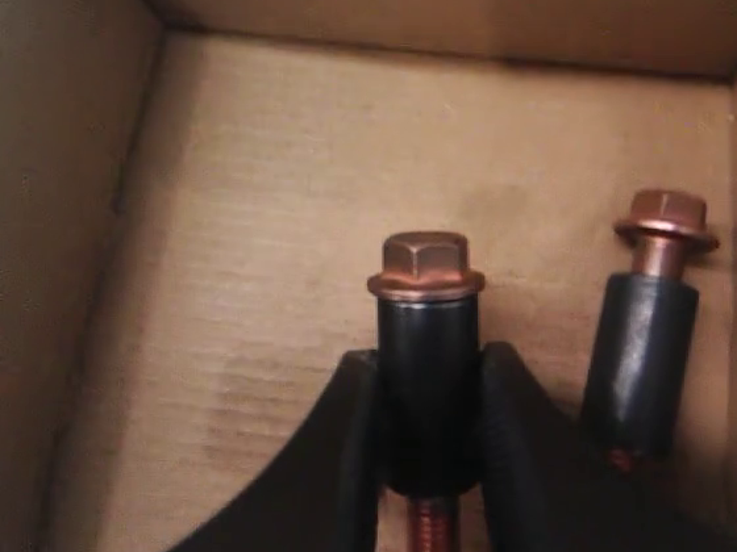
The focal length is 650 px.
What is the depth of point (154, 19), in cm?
16.2
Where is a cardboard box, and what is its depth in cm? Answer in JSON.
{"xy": [232, 109], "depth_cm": 16.2}
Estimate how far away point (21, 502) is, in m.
0.134
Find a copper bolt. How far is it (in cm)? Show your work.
Pixel: (665, 228)
Endpoints: (649, 190), (682, 269)
Span in pixels = √((682 − 649)² + (269 − 190)²) = 86 px
Actual span ≈ 1.8 cm
Distance from the camera = focal length × actual span ÷ span in pixels = 650 × 1.8 ÷ 86 = 13.6 cm
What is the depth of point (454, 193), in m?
0.157
